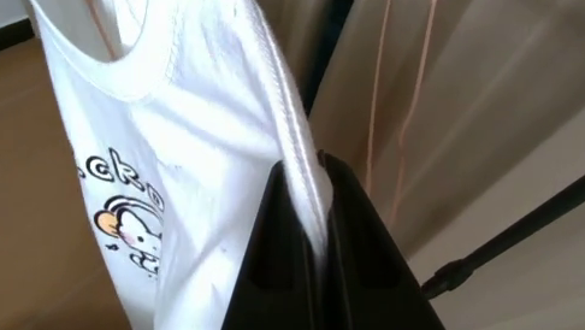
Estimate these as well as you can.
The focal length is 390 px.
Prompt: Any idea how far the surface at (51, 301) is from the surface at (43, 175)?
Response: 44.5 centimetres.

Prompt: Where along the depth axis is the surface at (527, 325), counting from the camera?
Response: 75.5 centimetres.

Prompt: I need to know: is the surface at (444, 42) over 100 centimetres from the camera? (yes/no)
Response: No.

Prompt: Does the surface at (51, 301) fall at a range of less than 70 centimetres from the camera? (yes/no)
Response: No.

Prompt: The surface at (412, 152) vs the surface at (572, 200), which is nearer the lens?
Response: The surface at (572, 200).

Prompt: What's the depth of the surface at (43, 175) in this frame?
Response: 128.7 centimetres.

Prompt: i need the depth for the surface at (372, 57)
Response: 70.5 centimetres.

